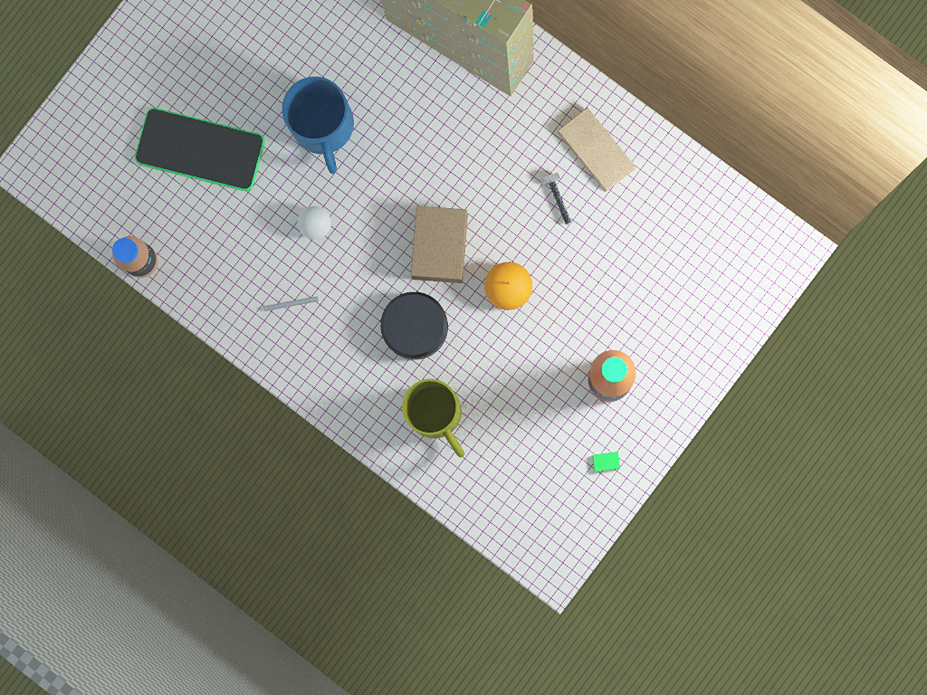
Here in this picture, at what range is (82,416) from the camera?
137.17 inches

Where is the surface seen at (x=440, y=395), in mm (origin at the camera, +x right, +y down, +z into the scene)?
(-29, 61, 2573)

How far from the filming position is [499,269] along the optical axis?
2.539 meters

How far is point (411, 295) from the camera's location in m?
2.554

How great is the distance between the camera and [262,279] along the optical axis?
260.0 cm

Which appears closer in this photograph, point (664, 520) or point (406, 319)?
point (406, 319)

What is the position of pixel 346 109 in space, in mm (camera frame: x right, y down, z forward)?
(-147, -298, 2523)

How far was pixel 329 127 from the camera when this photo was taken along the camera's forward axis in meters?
2.609

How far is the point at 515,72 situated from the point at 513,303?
28.9 cm

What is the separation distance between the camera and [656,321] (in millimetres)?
2574

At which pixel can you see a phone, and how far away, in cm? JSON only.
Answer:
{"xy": [199, 149], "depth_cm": 260.9}

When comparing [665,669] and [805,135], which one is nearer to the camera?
[805,135]

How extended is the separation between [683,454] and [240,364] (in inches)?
42.75

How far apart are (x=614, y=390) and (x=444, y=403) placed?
0.819 feet

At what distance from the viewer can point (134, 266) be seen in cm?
252.6

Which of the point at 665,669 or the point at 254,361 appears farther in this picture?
the point at 665,669

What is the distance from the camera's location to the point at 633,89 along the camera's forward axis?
2973 millimetres

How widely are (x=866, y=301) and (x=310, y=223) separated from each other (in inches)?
49.39
